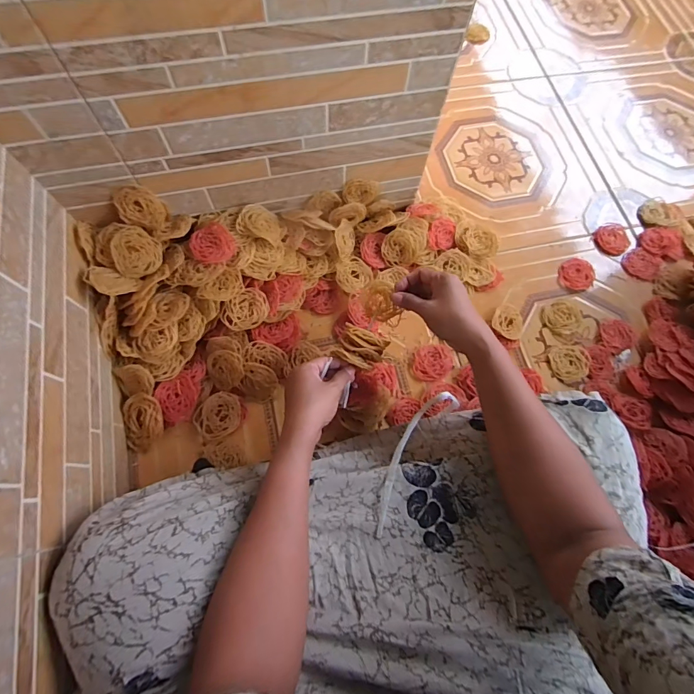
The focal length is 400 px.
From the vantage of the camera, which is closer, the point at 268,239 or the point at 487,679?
the point at 487,679

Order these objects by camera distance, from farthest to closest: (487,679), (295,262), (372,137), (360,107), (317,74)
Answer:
(295,262)
(372,137)
(360,107)
(317,74)
(487,679)

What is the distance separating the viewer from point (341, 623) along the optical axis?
0.396 m

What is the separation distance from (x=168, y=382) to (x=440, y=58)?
1.737 ft

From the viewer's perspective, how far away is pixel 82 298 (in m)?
0.525

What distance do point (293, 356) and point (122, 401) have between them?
0.244 m

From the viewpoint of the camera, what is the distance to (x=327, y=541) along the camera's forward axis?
43.7cm

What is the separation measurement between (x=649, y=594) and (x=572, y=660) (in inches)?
5.93

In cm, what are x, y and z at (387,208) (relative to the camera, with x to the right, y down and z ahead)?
(6.9, -23.4, 67.2)

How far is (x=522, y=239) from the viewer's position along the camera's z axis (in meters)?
0.713

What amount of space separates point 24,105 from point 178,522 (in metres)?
0.430

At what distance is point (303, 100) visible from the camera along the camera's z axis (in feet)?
1.491

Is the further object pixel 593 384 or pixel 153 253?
pixel 593 384

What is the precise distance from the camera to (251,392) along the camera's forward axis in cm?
59.2

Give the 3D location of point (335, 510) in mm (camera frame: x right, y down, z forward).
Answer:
(-11, 177, 449)

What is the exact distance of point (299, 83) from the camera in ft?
1.422

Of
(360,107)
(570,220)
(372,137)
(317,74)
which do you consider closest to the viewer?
(317,74)

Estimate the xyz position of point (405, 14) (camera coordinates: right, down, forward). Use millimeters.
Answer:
(59, -335, 392)

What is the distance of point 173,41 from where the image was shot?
36.6 cm

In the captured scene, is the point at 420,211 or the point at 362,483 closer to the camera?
the point at 362,483

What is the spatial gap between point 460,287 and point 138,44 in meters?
0.404

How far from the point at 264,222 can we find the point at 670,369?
25.32 inches

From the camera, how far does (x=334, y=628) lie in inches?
15.45
